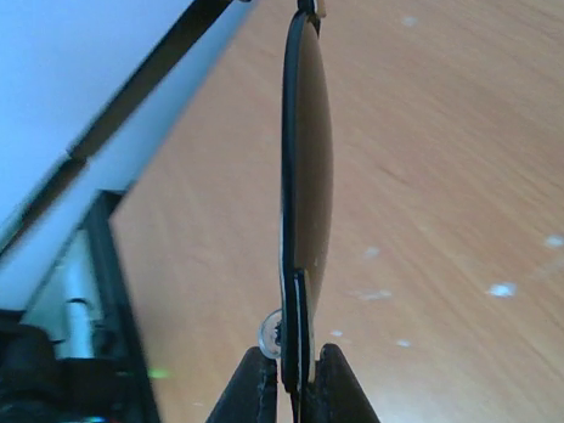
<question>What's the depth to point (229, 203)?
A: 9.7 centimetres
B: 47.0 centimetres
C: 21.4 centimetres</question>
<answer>B: 47.0 centimetres</answer>
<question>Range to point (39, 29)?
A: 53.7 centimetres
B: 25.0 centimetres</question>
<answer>A: 53.7 centimetres</answer>
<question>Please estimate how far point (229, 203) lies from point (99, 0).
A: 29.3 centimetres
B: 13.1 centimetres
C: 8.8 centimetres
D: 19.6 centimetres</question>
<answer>A: 29.3 centimetres</answer>
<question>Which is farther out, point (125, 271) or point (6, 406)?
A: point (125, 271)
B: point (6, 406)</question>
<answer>A: point (125, 271)</answer>
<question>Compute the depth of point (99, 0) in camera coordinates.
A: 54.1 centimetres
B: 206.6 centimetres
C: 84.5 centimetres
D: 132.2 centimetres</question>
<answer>A: 54.1 centimetres</answer>
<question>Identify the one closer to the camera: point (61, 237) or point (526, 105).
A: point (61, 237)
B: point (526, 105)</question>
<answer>B: point (526, 105)</answer>
